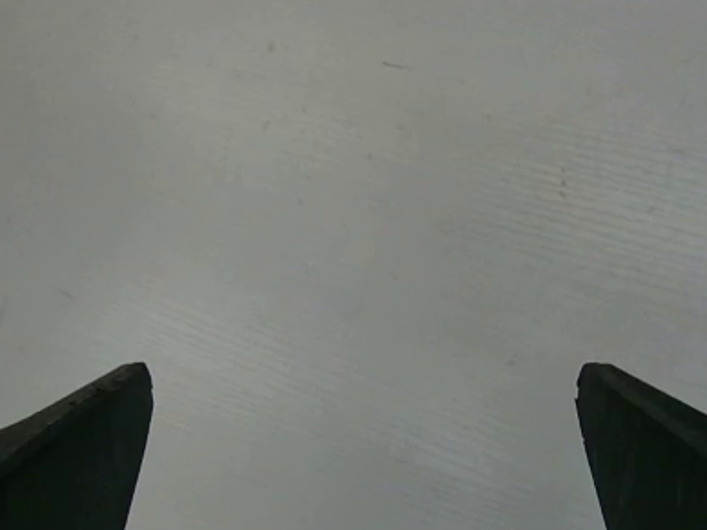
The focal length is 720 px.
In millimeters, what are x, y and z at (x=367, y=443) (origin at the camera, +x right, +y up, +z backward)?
(6, -81, -326)

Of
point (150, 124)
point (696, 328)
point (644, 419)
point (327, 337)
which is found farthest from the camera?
point (150, 124)

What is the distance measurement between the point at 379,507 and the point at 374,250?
0.116 metres

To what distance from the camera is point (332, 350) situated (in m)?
0.332

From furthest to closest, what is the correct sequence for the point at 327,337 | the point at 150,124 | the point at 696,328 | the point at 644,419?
1. the point at 150,124
2. the point at 327,337
3. the point at 696,328
4. the point at 644,419

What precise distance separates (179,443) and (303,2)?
22.3cm

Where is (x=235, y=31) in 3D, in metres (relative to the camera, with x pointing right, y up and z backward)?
(-0.058, 0.115, -0.355)

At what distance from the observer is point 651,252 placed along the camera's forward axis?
295mm

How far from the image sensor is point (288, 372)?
0.338 meters

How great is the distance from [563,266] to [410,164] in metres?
0.082

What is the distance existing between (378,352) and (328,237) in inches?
2.28

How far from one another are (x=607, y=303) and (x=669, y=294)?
0.025m

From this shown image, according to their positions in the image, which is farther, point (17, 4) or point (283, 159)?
point (17, 4)

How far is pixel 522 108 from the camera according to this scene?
31.3cm

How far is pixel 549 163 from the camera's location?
30.8 cm

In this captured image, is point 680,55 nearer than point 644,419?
No

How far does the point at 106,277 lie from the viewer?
1.211 feet

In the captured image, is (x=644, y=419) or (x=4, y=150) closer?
(x=644, y=419)

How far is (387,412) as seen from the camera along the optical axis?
1.062ft

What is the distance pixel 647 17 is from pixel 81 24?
0.925 feet

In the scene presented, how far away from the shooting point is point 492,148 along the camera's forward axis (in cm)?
31.6

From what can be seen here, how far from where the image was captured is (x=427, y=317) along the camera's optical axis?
12.62 inches

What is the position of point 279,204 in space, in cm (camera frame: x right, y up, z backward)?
(-3.5, 2.9, -34.4)
